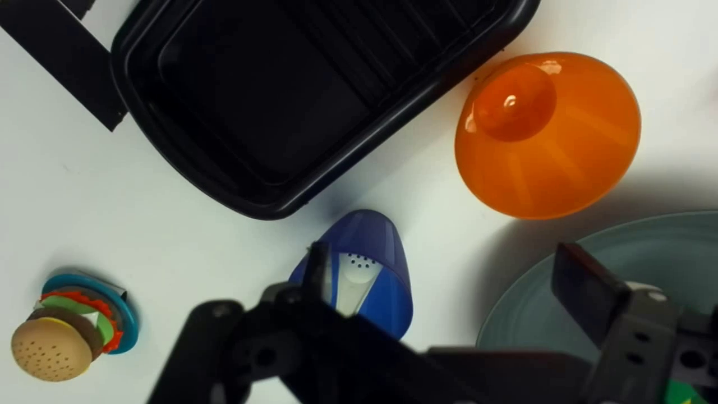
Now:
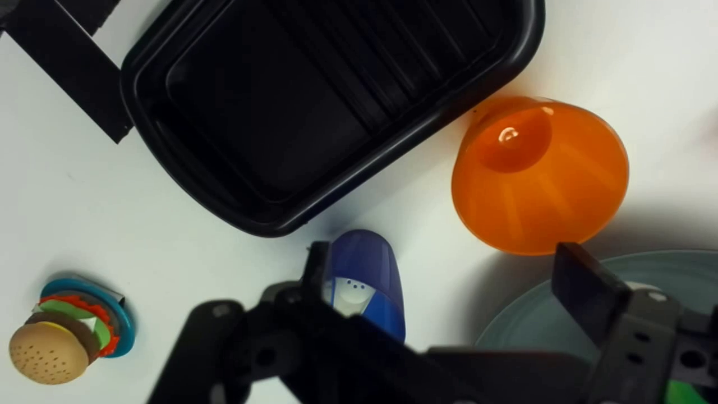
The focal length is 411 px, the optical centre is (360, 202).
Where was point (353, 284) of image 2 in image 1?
[357, 263]
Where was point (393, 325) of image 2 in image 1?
[400, 305]
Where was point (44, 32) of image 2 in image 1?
[31, 17]
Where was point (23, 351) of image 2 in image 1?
[25, 347]
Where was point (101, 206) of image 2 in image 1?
[98, 198]
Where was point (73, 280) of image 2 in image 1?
[74, 276]
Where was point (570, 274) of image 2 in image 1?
on the gripper
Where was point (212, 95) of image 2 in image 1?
[206, 75]
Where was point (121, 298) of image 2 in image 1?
[123, 292]
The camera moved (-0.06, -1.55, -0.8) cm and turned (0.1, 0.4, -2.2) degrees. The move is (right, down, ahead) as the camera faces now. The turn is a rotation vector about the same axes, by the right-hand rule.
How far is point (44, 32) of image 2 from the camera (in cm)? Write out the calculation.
Match in image 1: (31, 17)
Lens distortion: small
Without the rotation = (31, 17) rotated by (-0.1, -0.4, 2.2) degrees = (34, 4)
Parallax in y = 4 - 32 = -28 px
Pixels from centre = 4 - 202 = -198 px
Depth = (focal length * move down - pixels from centre * move ahead) / parallax = (411 * (-1.55) - (-198) * (-0.8)) / (-28) = (-637.05 - 158.4) / (-28) = -795.45 / (-28) = 28.4 cm
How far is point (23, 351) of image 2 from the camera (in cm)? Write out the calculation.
Match in image 1: (25, 347)
Lens distortion: small
Without the rotation = (25, 347) rotated by (-0.1, -0.4, 2.2) degrees = (15, 336)
Parallax in y = 336 - 351 = -15 px
Pixels from centre = 336 - 202 = 134 px
Depth = (focal length * move down - pixels from centre * move ahead) / parallax = (411 * (-1.55) - 134 * (-0.8)) / (-15) = (-637.05 - (-107.2)) / (-15) = -529.85 / (-15) = 35.3 cm
